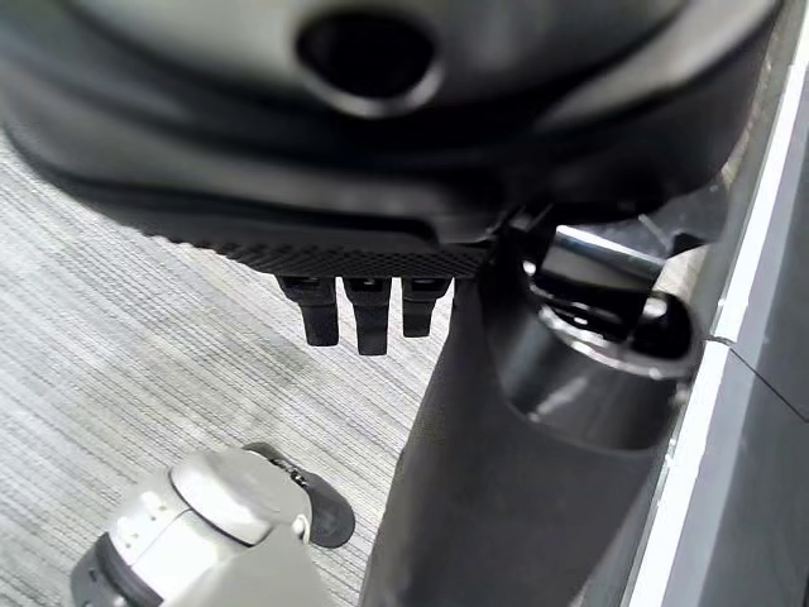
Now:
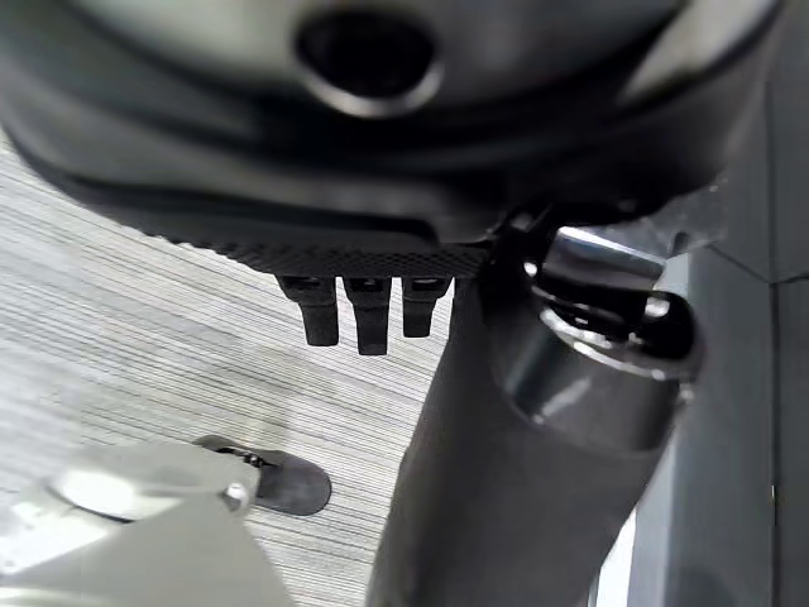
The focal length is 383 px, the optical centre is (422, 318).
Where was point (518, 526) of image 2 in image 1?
on the gripper
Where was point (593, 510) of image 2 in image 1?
on the gripper
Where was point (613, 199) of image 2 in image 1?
on the gripper
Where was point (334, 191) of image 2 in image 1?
on the gripper
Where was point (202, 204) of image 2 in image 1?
on the gripper
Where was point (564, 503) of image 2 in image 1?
on the gripper
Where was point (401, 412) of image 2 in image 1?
hidden
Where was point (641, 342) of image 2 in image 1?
on the gripper
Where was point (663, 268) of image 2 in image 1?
on the gripper
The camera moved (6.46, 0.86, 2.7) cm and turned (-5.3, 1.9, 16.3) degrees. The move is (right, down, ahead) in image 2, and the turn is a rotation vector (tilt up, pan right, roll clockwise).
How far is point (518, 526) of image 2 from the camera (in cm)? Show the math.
In image 1: it moves with the camera, so can't triangulate
Depth ~ 8.0 cm
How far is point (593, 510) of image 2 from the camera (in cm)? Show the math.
In image 1: it moves with the camera, so can't triangulate
Depth ~ 7.4 cm
